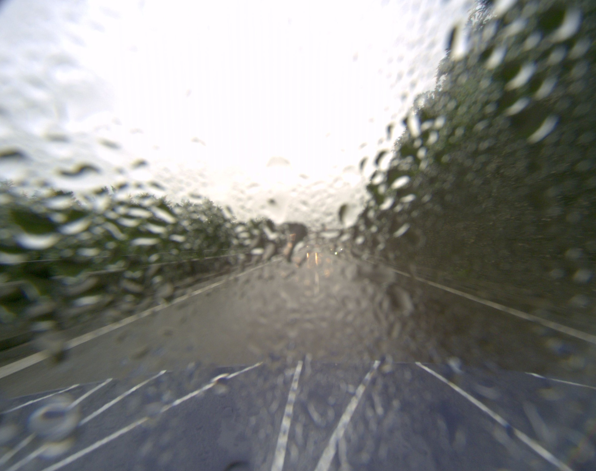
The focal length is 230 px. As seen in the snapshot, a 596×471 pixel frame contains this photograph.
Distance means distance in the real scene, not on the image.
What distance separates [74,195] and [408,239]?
34496mm

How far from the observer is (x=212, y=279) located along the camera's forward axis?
10411mm

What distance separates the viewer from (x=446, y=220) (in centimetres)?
1070

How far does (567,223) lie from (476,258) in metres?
2.94

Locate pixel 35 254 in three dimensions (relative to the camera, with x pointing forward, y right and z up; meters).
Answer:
(8.22, -9.33, -0.68)

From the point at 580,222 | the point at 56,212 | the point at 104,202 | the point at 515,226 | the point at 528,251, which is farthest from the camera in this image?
the point at 104,202

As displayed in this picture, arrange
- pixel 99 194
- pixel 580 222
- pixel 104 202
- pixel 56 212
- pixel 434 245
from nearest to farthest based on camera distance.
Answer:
1. pixel 580 222
2. pixel 434 245
3. pixel 56 212
4. pixel 99 194
5. pixel 104 202

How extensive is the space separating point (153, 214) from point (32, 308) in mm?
36641

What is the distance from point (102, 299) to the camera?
5.86 meters

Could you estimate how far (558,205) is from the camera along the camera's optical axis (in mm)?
5730

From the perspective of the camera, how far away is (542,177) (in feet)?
21.1

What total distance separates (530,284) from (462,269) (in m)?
2.81

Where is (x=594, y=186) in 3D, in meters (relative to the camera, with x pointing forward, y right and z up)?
(5.06, 6.59, 1.07)

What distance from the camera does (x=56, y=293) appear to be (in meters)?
4.87

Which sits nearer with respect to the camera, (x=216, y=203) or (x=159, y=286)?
(x=159, y=286)

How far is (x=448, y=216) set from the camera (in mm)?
10694

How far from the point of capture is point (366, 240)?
28335 mm

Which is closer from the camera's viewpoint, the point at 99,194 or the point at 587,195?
the point at 587,195

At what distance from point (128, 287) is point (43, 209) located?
16.7m

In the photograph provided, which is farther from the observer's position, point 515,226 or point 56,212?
point 56,212

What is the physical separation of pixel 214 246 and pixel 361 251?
2502 cm

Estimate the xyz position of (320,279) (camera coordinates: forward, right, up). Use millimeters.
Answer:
(10431, 1052, -2034)

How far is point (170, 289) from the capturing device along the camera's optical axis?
307 inches
